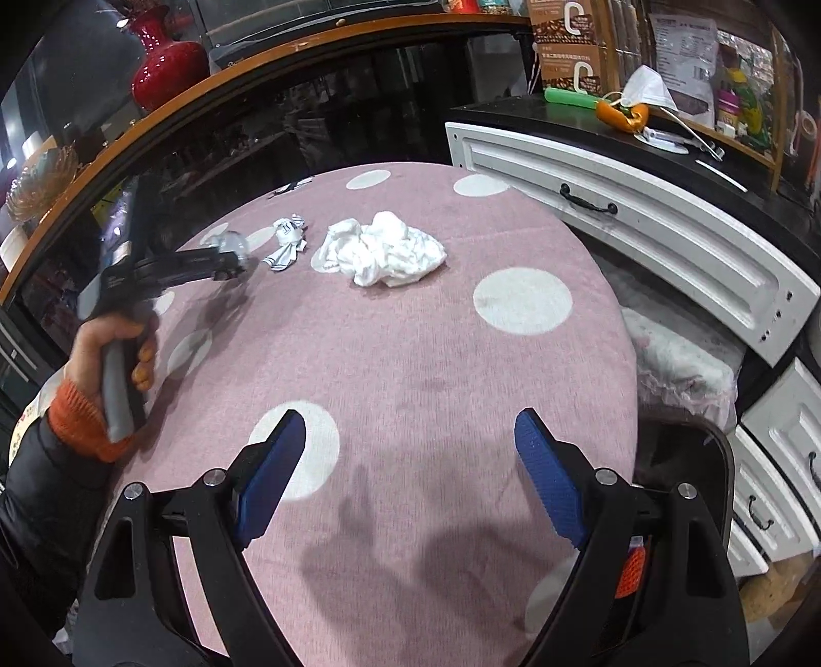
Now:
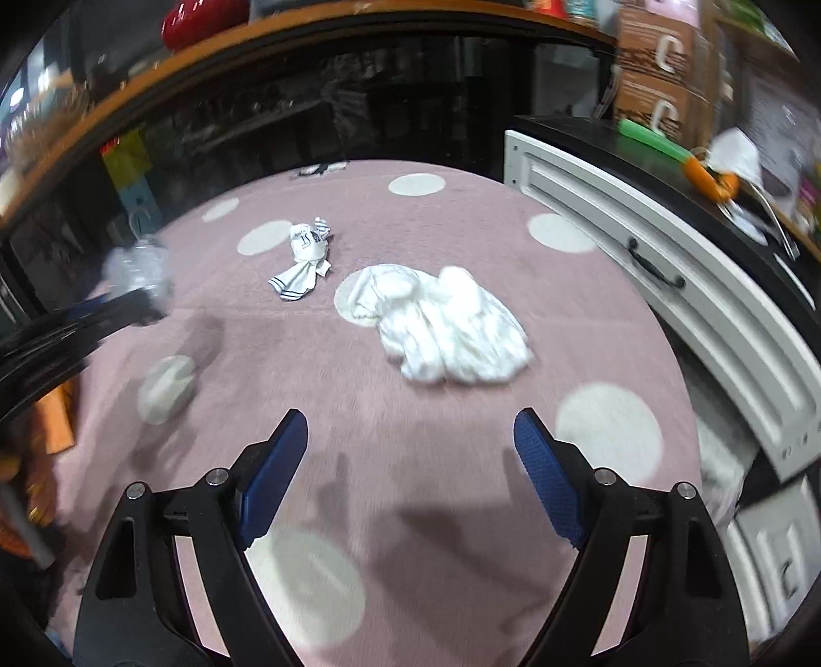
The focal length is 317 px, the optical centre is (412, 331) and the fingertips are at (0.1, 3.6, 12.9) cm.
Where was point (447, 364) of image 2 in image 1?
[381, 266]
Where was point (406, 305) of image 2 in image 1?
[351, 237]
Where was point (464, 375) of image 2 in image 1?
[395, 273]
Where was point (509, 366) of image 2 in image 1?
[427, 262]
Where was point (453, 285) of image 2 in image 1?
[383, 223]
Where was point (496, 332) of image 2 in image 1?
[417, 245]
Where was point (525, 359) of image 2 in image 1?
[442, 258]
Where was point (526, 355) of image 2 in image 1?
[442, 256]
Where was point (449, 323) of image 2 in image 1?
[381, 243]
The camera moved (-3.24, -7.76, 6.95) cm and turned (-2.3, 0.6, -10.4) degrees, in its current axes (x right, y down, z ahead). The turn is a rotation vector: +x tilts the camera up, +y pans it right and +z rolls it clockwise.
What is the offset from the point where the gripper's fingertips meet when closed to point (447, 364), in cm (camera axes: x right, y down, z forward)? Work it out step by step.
Same point in image 1: (381, 266)
Lens distortion: small
Without the rotation = (381, 266) rotated by (2.3, -0.6, 10.4) degrees = (391, 248)
Shift in y = 248 - 364 = -116 px
Pixels from centre = 248 - 331 = -83 px
Depth = (focal length × move down - pixels from centre × move ahead) / shift = (317 × (-7.76) - (-83) × 6.95) / (-116) = (-2459.92 - (-576.85)) / (-116) = -1883.07 / (-116) = 16.2 cm
Right of the camera = (x - centre x) × depth / focal length = (447 - 412) × 16.2 / 317 = 1.8 cm
Down from the camera = (y - centre y) × depth / focal length = (364 - 331) × 16.2 / 317 = 1.7 cm
Offset = (right, down, depth) - fingertips = (1.8, 1.7, 16.2) - (0.1, 3.6, 12.9) = (1.7, -1.9, 3.3) cm
Between the fingers? no
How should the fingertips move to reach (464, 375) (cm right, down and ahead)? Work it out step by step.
Same point in image 1: (395, 273)
Lens distortion: small
Without the rotation = (395, 273) rotated by (2.3, -0.6, 10.4) degrees = (404, 257)
Shift in y = 257 - 375 = -118 px
Pixels from centre = 257 - 331 = -74 px
Depth = (focal length × move down - pixels from centre × move ahead) / shift = (317 × (-7.76) - (-74) × 6.95) / (-118) = (-2459.92 - (-514.3)) / (-118) = -1945.62 / (-118) = 16.5 cm
Right of the camera = (x - centre x) × depth / focal length = (464 - 412) × 16.5 / 317 = 2.7 cm
Down from the camera = (y - centre y) × depth / focal length = (375 - 331) × 16.5 / 317 = 2.3 cm
Offset = (right, down, depth) - fingertips = (2.7, 2.3, 16.5) - (0.1, 3.6, 12.9) = (2.6, -1.3, 3.6) cm
Between the fingers? no
